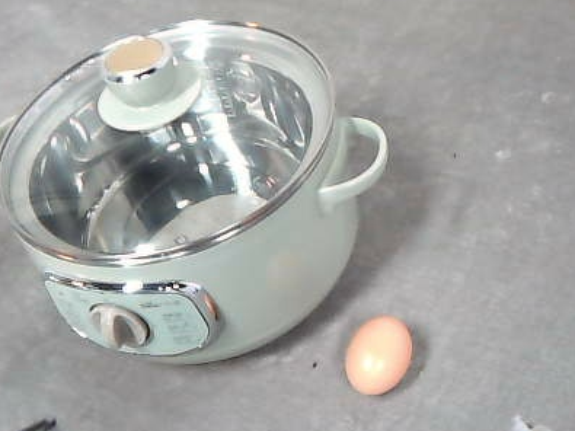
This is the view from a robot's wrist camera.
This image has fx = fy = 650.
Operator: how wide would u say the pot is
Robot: Something like 0.239 m.
